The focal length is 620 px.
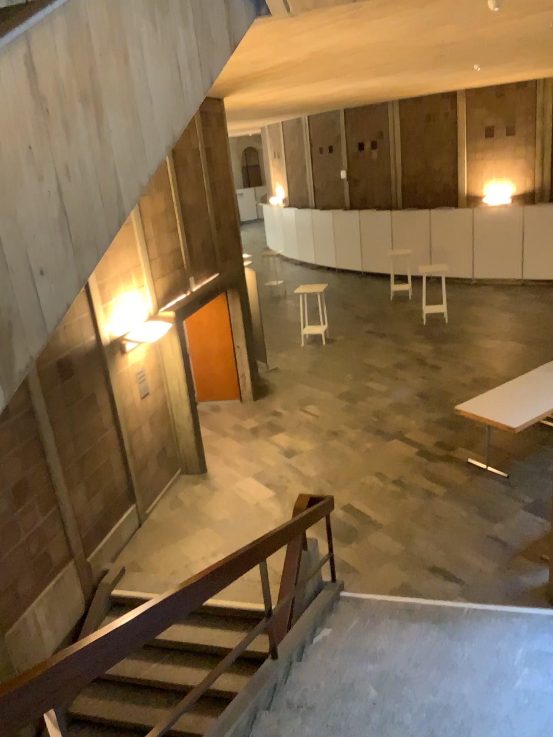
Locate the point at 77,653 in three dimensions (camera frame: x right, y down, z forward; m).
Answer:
(-0.57, 0.85, 1.79)

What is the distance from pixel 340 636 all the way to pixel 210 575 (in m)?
1.99

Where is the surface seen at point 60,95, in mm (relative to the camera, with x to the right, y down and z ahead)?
(-717, -886, 2055)

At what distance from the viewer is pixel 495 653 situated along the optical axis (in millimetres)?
3977

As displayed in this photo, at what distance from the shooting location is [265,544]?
320 cm

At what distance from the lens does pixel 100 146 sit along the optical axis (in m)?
2.31

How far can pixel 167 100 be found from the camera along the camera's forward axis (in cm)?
282

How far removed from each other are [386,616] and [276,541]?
1742 mm

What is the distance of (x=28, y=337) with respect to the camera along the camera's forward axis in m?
1.88

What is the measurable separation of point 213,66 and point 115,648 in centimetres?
297

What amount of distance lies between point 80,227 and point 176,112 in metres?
1.05

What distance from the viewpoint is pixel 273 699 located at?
3348 millimetres

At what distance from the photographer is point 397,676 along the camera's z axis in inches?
146

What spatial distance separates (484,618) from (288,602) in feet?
4.71

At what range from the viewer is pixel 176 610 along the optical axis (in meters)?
2.36

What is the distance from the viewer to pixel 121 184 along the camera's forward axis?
2438mm

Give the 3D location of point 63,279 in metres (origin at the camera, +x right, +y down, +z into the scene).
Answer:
(-0.71, -0.27, 2.07)
